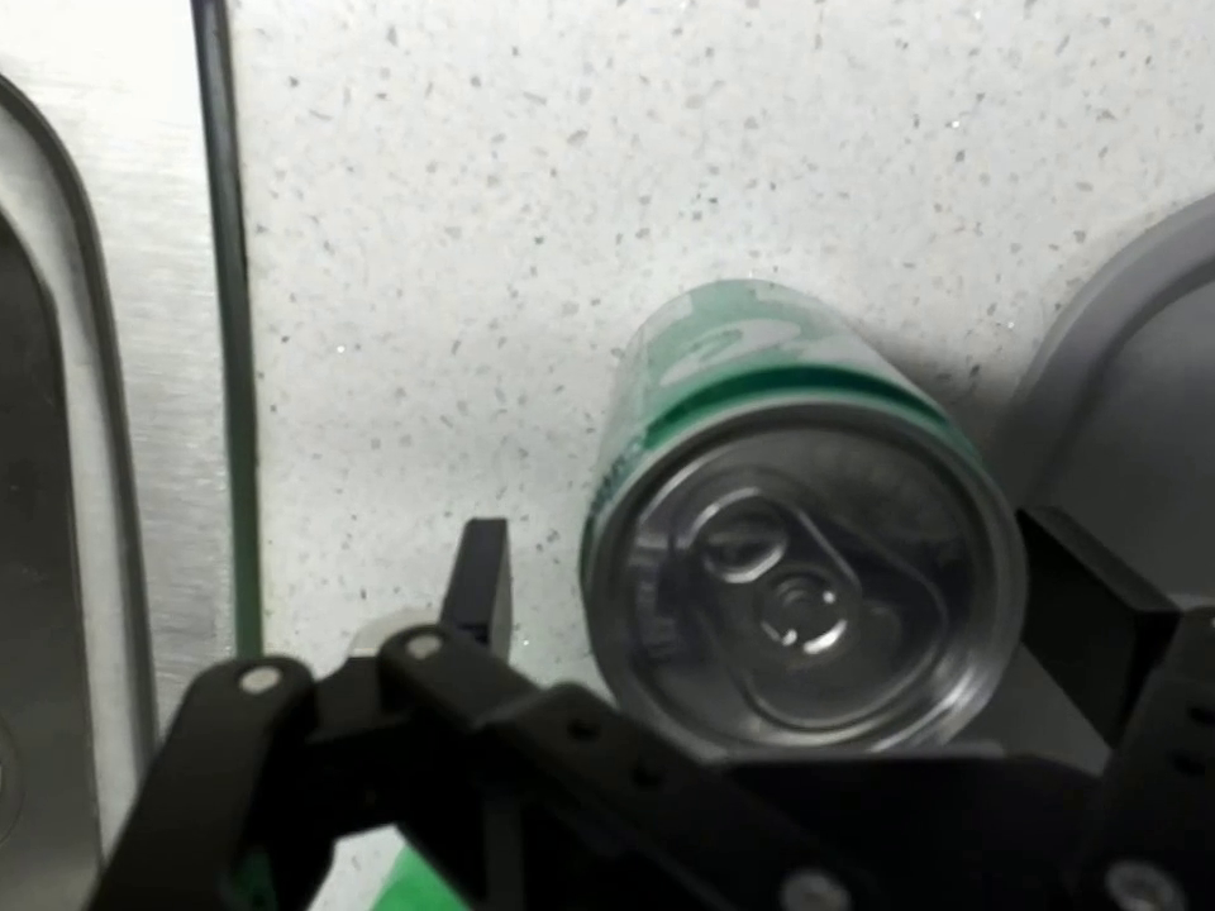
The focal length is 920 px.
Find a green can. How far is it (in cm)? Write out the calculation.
Position in the image: (805, 564)
Endpoints: (588, 518), (1012, 511)
Span in the image = sqrt((1012 - 588)^2 + (518 - 511)^2) = 424 px
Real span: about 5.2 cm
Depth = focal length * real span / span in the image = 920 * 5.2 / 424 = 11.3 cm
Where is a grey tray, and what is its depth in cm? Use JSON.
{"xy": [1192, 428], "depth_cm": 20.5}
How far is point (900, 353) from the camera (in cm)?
20.8
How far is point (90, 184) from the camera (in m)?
0.208
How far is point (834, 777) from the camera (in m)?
0.090
